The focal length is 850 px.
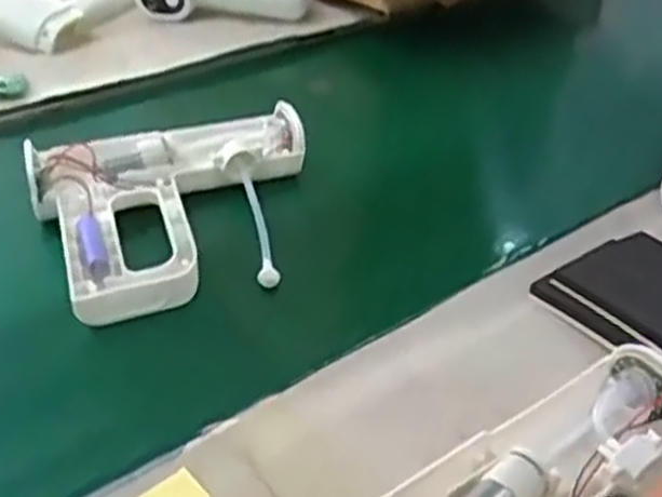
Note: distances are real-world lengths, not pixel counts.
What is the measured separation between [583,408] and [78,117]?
0.513 meters

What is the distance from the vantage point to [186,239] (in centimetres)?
59.7

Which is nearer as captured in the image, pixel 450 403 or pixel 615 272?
pixel 450 403

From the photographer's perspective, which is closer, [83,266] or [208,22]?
[83,266]

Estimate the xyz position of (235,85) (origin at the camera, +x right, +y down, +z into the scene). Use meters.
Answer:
(-0.096, -0.164, 0.861)

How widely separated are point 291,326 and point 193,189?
0.455 ft

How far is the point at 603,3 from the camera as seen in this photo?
4.621ft

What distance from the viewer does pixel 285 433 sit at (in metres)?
0.467

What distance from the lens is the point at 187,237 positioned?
0.599m

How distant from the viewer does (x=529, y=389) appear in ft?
1.690

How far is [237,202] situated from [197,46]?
36.7 centimetres

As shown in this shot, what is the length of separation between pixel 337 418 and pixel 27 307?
218mm

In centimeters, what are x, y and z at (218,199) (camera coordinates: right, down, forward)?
(-8.4, -3.7, 64.0)

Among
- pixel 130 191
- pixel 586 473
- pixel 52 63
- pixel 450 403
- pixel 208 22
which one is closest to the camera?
pixel 586 473

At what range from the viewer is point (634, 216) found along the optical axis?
2.098 ft

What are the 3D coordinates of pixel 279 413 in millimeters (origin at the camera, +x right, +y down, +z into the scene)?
(-29, 93, 484)

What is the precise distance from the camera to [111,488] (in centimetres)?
44.8

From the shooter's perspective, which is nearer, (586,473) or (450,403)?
(586,473)

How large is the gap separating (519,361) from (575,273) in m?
0.081

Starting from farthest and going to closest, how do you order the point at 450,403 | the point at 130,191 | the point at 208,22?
the point at 208,22 → the point at 130,191 → the point at 450,403

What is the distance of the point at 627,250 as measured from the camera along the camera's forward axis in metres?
0.597

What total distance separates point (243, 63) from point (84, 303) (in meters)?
0.387

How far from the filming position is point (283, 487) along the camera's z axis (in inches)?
17.40
